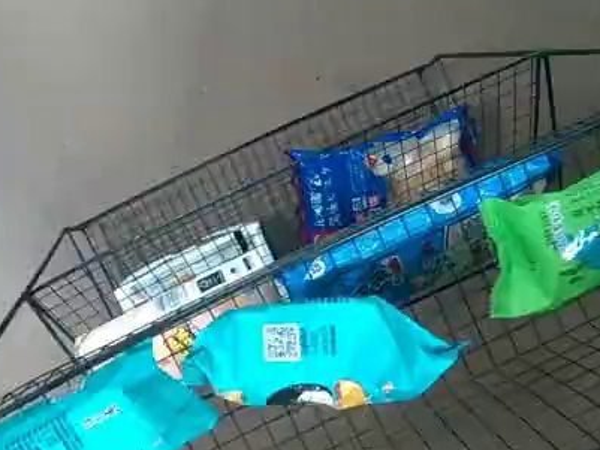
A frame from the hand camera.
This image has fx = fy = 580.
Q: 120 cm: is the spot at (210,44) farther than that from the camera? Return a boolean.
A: false
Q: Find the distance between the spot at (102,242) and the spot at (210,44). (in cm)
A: about 23.8 cm
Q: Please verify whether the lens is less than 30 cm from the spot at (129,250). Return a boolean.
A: false
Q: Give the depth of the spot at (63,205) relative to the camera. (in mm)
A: about 606 mm
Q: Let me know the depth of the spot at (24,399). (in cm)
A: about 23.3 cm
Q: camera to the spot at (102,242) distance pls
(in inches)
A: about 24.0 in
